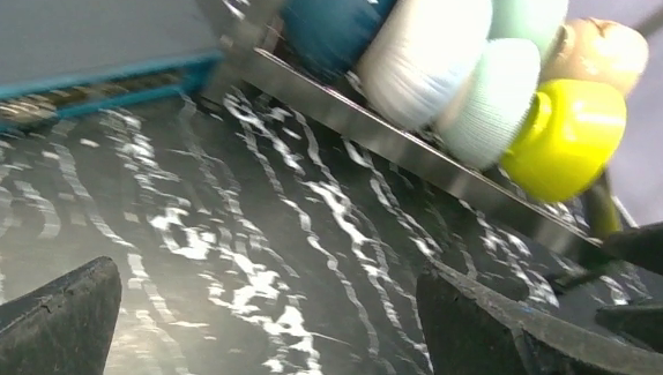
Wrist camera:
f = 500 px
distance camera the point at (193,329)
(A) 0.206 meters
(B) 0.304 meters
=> B
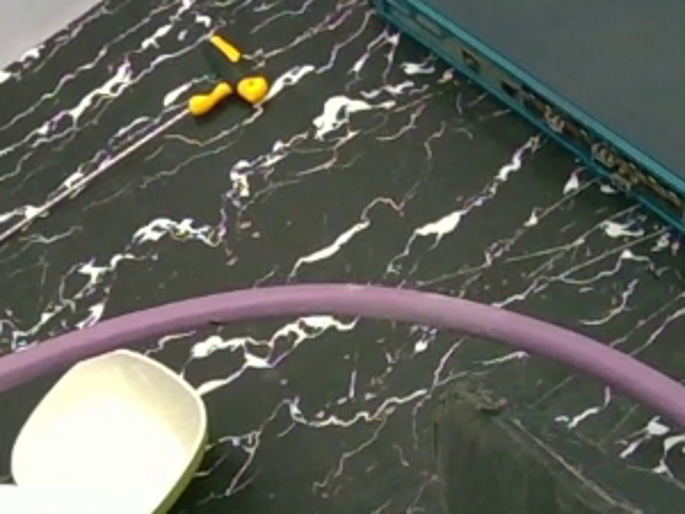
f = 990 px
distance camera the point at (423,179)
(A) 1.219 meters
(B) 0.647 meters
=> B
